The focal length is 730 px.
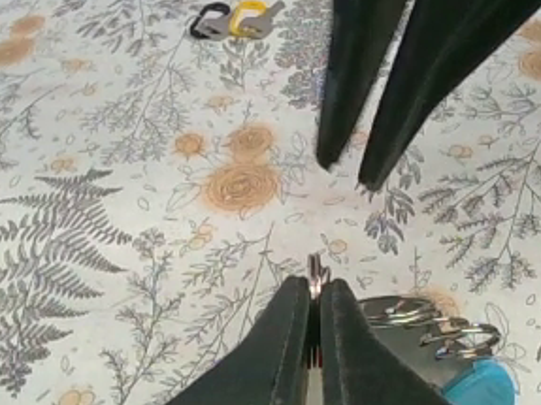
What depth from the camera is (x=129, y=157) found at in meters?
0.46

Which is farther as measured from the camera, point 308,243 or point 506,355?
point 308,243

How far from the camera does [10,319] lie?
0.38 meters

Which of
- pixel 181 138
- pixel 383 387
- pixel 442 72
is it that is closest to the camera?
pixel 383 387

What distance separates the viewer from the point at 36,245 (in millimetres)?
418

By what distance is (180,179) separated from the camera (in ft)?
1.45

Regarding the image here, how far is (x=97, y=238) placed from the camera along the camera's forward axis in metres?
0.41

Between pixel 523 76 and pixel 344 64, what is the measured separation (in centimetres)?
33.0

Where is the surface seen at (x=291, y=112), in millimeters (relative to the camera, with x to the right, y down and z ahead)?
(14, -58, 472)

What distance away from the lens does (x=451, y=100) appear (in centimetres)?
45.5

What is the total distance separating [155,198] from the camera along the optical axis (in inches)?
16.98

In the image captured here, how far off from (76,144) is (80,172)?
0.100 feet

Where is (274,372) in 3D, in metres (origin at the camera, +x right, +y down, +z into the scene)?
(0.001, 0.022, 0.095)

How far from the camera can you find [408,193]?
0.40 meters

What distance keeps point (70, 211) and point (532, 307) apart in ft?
0.86

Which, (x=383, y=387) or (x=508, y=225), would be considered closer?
(x=383, y=387)

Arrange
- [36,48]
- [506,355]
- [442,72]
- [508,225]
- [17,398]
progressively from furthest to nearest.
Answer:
1. [36,48]
2. [508,225]
3. [17,398]
4. [506,355]
5. [442,72]

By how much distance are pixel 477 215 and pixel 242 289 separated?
129 millimetres

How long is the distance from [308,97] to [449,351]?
32.5 centimetres

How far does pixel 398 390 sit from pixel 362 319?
0.03m

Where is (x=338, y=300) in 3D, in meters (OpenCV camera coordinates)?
(0.012, 0.017, 0.128)

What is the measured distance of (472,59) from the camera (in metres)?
0.19

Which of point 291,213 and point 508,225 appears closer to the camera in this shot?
point 508,225
